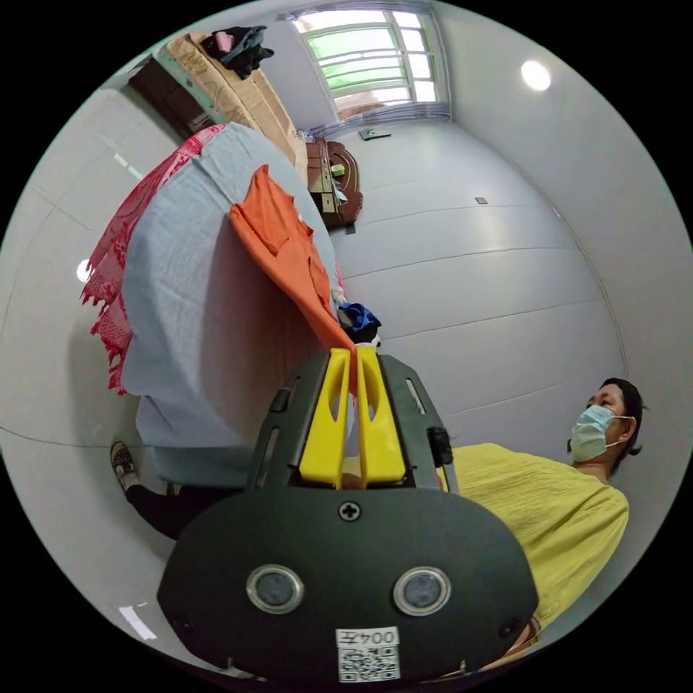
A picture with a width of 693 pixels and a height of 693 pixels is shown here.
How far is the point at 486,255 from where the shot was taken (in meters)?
1.366

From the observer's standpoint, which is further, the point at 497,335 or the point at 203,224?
the point at 497,335

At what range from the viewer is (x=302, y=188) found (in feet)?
2.888

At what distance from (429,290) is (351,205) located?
1.214 meters

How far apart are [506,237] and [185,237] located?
219.2cm

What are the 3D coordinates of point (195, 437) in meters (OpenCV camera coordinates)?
(-0.295, 0.159, 0.303)

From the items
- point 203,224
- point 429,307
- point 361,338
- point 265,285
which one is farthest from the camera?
point 429,307

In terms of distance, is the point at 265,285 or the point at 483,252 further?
the point at 483,252

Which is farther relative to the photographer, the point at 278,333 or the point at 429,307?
the point at 429,307

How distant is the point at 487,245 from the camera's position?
4.517 ft

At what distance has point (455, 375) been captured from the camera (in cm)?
129.1

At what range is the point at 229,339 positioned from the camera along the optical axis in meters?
0.326

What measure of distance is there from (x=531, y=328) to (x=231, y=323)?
5.921 feet

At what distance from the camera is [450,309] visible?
137.6cm

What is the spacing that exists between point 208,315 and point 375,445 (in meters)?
0.334

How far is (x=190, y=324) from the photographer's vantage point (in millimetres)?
244

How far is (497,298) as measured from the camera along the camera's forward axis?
50.64 inches

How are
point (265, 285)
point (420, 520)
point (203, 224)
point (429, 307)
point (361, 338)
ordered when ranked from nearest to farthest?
point (420, 520) → point (203, 224) → point (265, 285) → point (361, 338) → point (429, 307)

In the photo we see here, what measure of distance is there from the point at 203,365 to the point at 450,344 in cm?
142.4

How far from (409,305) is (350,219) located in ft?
3.504

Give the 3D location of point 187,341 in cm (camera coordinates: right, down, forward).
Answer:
(-23.0, -1.8, 23.5)

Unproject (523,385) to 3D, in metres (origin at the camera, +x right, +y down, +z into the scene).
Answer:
(1.242, 0.219, 1.129)

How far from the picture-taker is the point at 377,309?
5.006ft
